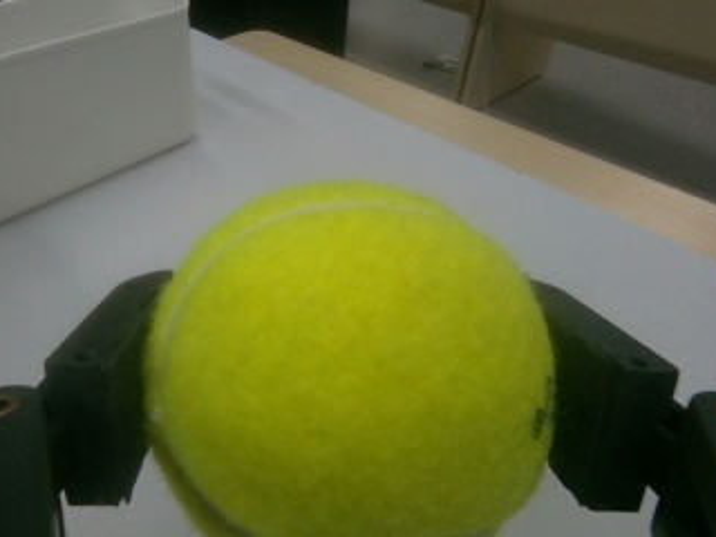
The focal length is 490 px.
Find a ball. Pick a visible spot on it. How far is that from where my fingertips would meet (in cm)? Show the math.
Where the fingertips would meet: at (326, 296), depth: about 11.2 cm
Ball: at (350, 379), depth: about 6.8 cm
Forward = object depth - fingertip depth = 6.8 - 11.2 = -4.4 cm
Right of the fingertips: about 0.0 cm
Down from the fingertips: about 0.9 cm
Distance = sqrt(forward^2 + right^2 + down^2) = sqrt((-4.4)^2 + 0.0^2 + 0.9^2) = 4.5 cm
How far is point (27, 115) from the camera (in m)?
0.276
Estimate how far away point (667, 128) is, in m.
1.708
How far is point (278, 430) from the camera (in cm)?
6.8
